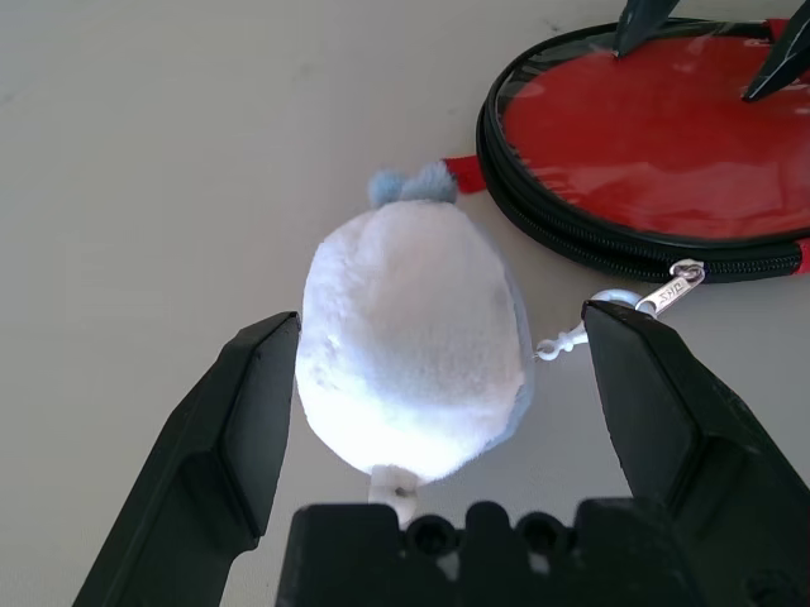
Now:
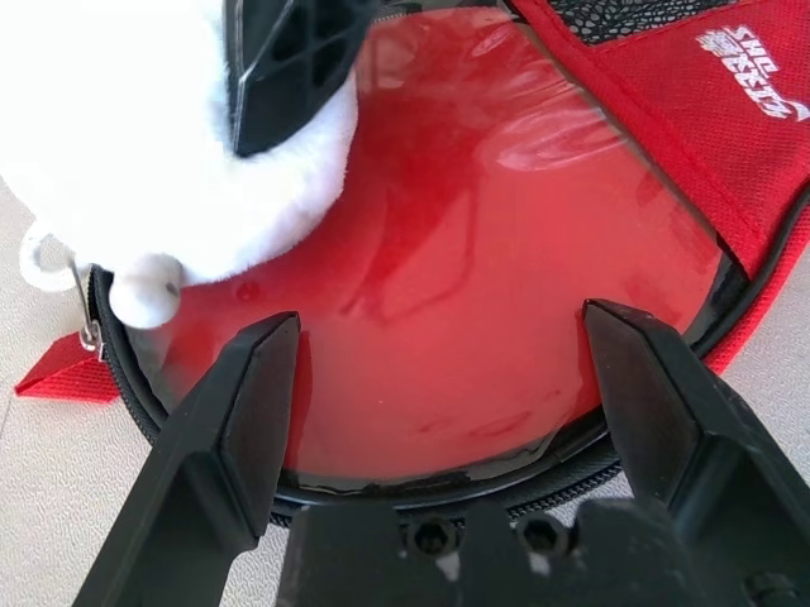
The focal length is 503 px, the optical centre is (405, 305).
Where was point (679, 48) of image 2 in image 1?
out of view
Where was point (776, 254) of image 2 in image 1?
out of view
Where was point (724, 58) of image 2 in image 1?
out of view
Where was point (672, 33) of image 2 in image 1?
out of view
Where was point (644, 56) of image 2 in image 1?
out of view
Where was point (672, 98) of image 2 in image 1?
out of view
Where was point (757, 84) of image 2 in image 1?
out of view
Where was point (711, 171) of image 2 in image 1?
out of view
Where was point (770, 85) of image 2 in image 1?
out of view
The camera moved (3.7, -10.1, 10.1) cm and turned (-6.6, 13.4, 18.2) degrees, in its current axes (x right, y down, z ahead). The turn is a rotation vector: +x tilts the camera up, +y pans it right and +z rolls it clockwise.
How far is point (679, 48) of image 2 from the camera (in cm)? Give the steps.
Same point in image 1: out of view, so can't triangulate
Depth by eye ≈ 14.7 cm
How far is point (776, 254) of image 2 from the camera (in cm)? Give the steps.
Same point in image 1: out of view, so can't triangulate
Depth by eye ≈ 12.1 cm
